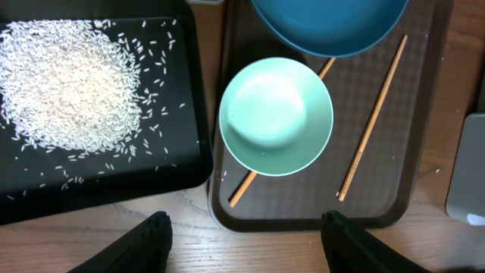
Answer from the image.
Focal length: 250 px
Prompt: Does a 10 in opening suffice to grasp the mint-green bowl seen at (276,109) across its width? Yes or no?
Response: yes

